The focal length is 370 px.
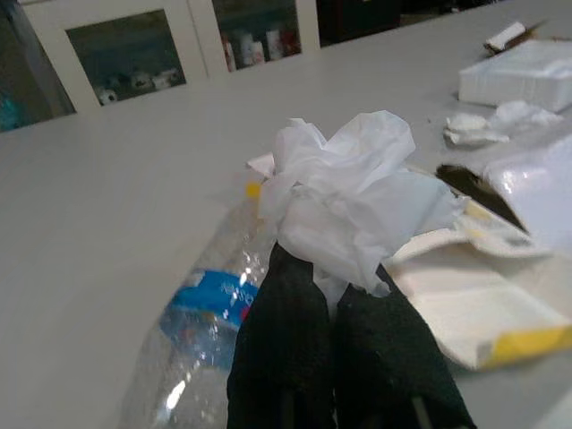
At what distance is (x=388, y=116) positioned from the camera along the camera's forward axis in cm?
10.0

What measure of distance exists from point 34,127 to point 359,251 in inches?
29.67

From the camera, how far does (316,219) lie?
0.076 metres

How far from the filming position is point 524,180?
23.4 centimetres

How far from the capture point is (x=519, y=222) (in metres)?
0.216

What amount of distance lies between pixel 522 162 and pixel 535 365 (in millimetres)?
137

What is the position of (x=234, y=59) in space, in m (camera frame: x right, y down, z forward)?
(-0.151, -0.459, 1.082)

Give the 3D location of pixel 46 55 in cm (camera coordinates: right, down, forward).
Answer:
(-55.9, -37.3, 85.3)

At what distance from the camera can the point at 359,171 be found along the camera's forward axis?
8.0 centimetres

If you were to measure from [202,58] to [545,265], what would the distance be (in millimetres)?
989

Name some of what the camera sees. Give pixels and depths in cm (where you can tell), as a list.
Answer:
- clear plastic bottle [192,332]
- crumpled white tissue [348,201]: 7.4 cm

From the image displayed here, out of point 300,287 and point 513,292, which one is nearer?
point 300,287

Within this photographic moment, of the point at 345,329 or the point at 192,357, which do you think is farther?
the point at 192,357

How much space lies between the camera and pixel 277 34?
1.096m

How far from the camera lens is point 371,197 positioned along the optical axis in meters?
0.073

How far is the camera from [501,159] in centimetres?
24.6

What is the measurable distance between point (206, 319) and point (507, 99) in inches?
14.33

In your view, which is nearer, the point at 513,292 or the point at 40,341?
the point at 513,292
